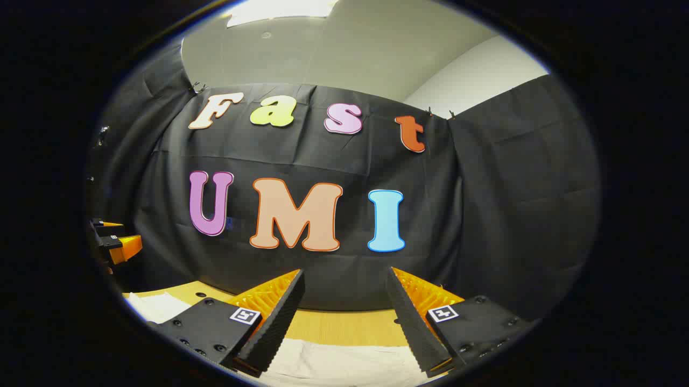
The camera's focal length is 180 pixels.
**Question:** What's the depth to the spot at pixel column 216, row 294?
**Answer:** 524 millimeters

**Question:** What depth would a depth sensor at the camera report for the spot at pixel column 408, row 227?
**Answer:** 737 millimeters

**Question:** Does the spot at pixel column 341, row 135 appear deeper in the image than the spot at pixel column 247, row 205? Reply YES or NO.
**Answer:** YES

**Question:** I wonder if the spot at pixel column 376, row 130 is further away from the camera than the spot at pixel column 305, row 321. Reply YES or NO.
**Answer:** YES

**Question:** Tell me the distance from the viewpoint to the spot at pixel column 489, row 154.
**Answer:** 715 millimeters

